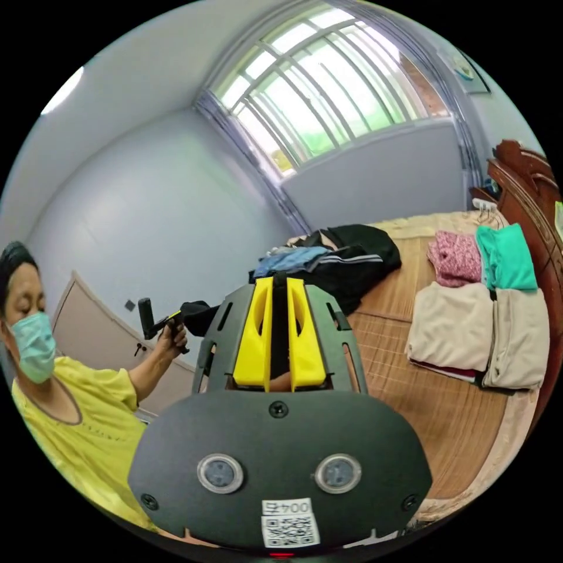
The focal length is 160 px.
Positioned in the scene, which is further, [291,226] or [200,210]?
[291,226]

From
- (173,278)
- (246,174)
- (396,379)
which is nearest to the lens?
(396,379)

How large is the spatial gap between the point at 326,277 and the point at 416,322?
2.331 feet

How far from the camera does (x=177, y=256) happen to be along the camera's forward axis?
2177 millimetres

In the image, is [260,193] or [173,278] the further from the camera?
[260,193]

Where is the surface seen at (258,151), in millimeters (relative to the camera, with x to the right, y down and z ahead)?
(-447, -2763, 2656)

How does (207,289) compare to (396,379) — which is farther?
(207,289)

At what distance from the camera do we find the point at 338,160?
6.690 feet

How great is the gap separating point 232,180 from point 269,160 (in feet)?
2.871

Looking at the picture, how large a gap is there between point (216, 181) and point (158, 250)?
165.1 centimetres

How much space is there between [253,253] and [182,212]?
1512 mm

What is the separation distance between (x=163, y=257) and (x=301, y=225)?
110.74 inches

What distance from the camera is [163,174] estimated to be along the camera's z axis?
1902 mm

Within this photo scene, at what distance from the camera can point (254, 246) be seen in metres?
3.117

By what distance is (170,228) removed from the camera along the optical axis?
2.088 m

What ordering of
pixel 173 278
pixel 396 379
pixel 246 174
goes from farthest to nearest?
pixel 246 174
pixel 173 278
pixel 396 379

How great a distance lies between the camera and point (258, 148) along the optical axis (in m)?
2.602

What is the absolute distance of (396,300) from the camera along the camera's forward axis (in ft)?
3.245

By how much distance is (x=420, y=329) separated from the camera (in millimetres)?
630

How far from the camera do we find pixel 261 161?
276.0 centimetres

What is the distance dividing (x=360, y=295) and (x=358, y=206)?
6.800ft

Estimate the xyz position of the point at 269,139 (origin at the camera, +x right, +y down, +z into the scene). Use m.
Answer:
(-0.216, -2.811, 2.393)

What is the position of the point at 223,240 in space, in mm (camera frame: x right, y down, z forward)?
(-1013, -802, 2695)
